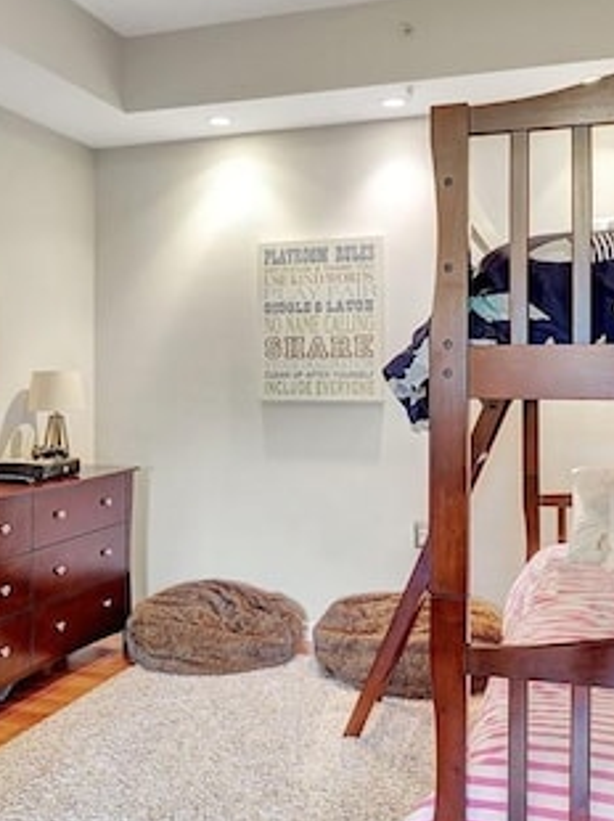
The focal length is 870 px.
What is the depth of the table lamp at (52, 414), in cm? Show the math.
Edge pixels: (55, 369), (55, 458)
Actual size ≈ 38.6 cm
Size in pixels = 458 − 369 = 89 px
Distance from the camera = focal length × actual size ÷ size in pixels = 870 × 38.6 ÷ 89 = 377.3 cm
